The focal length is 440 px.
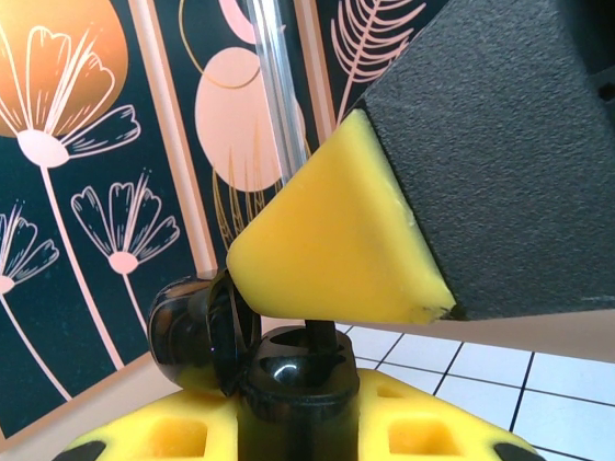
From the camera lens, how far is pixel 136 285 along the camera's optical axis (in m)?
0.589

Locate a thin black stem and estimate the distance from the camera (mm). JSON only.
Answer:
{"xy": [317, 337], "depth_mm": 85}

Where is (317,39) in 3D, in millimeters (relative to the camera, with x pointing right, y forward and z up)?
(17, 760, 333)

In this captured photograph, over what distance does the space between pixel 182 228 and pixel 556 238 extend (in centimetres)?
63.5

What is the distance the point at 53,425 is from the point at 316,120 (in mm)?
624

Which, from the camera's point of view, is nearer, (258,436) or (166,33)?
(258,436)

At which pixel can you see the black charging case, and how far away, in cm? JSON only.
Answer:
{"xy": [295, 398], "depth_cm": 6.6}

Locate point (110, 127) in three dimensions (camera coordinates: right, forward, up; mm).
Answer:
(-259, 560, 135)

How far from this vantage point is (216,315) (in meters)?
0.072

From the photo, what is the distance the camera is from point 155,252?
61.4cm

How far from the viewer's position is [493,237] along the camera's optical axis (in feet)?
0.203

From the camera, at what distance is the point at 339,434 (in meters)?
0.068

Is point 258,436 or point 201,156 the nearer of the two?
point 258,436

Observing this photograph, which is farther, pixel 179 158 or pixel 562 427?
pixel 179 158

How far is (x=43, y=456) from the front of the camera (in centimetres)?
48.5

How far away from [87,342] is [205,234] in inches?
9.36

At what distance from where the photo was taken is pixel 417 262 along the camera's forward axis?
0.064 m

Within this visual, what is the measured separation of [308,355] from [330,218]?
0.087ft

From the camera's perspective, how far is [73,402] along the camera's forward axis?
0.516 m
